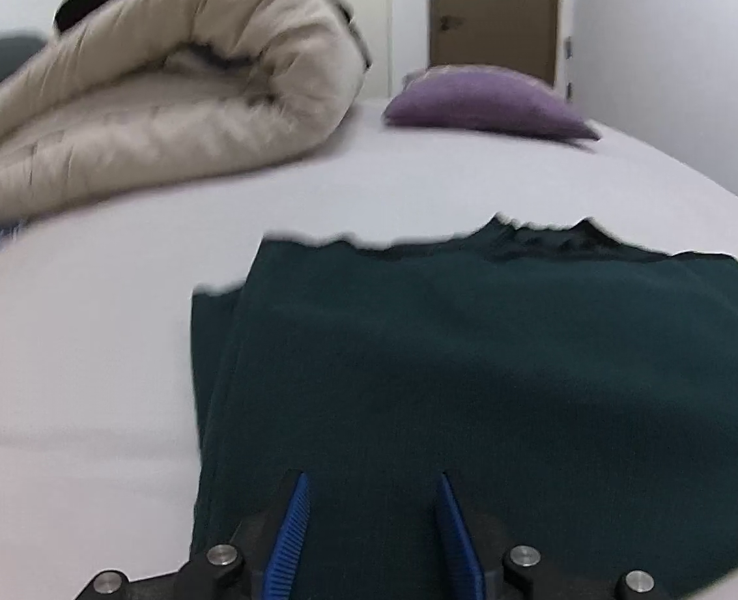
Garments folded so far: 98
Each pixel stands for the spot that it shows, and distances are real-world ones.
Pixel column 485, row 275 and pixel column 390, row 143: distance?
The distance is about 18.1 inches.
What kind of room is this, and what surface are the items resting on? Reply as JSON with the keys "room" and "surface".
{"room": "bedroom", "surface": "white bed"}
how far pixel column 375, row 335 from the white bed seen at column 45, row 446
roughly 7.8 inches
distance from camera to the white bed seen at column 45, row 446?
6.3 inches from the camera.
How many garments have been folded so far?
98 garments
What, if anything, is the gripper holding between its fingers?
Nothing clearly held; the jaws are open
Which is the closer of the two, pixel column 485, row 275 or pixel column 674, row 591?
Pixel column 674, row 591 is in front.
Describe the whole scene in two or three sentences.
A dark green piece of fabric, which looks like a folded garment, lies on a white bed in front of an open gripper with blue finger pads. Behind it are a bulky beige rolled or folded quilt on the left and a purple cushion further back. A brown door and pale walls are visible in the background.
